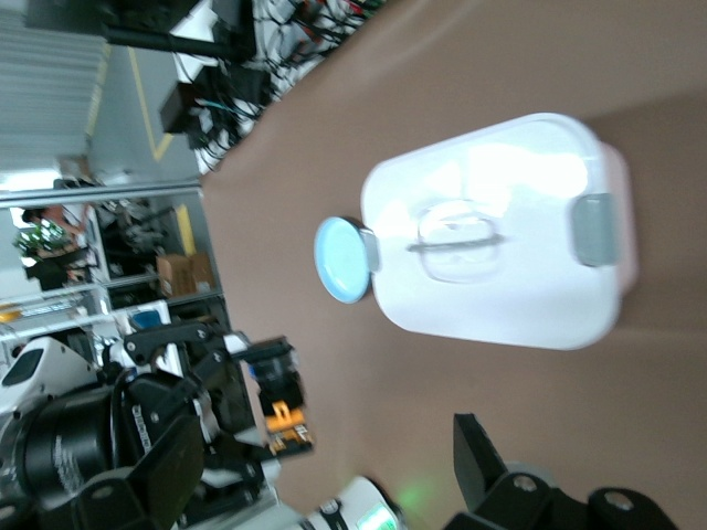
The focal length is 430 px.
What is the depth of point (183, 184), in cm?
146.5
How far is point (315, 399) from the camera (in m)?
1.150
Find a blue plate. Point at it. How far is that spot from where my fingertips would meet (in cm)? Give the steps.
Where the fingertips would meet: pixel (328, 422), depth ≈ 16.4 cm
Blue plate: pixel (339, 248), depth ≈ 91.8 cm
Forward = object depth − fingertip depth = 91.8 − 16.4 = 75.4 cm
Right of the fingertips ≈ -2.4 cm
Down from the fingertips ≈ -9.8 cm
Distance = √(forward² + right² + down²) = √(75.4² + (-2.4)² + (-9.8)²) = 76.1 cm
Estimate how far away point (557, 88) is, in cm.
53.3
